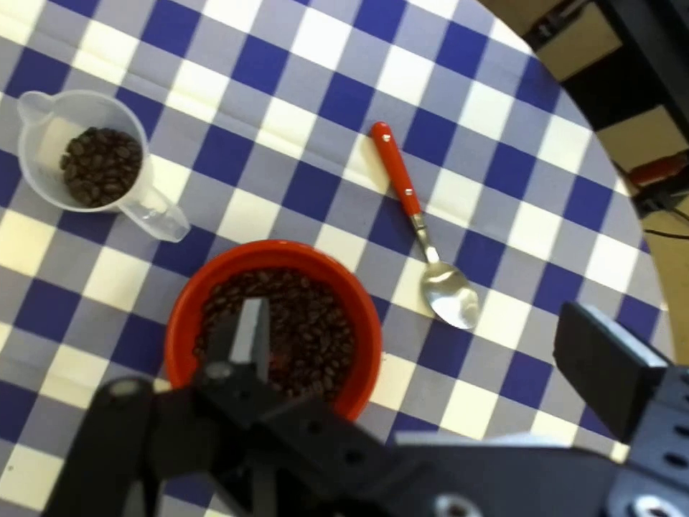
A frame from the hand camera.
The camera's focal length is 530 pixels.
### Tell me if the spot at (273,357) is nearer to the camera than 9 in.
no

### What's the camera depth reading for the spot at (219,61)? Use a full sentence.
In this image, the depth of the spot at (219,61) is roughly 17.5 in.

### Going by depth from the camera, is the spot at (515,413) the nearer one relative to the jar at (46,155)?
no

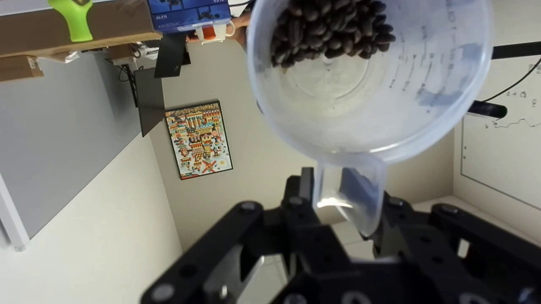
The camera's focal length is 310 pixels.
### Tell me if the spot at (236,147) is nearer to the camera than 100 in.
no

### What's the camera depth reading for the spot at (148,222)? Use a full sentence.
In this image, the depth of the spot at (148,222) is roughly 114.3 in.

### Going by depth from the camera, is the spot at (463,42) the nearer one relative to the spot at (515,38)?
yes

